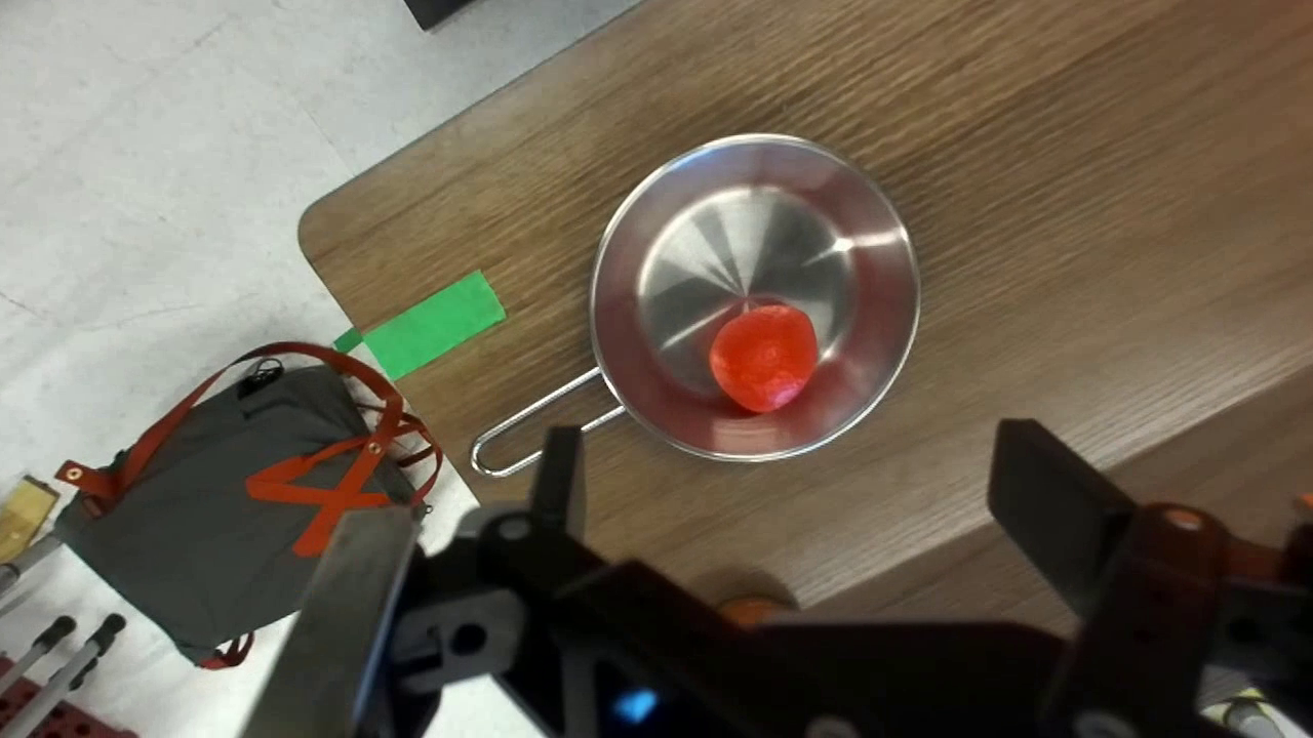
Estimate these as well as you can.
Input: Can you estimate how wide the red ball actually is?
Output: 5cm
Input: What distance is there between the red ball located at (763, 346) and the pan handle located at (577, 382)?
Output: 9cm
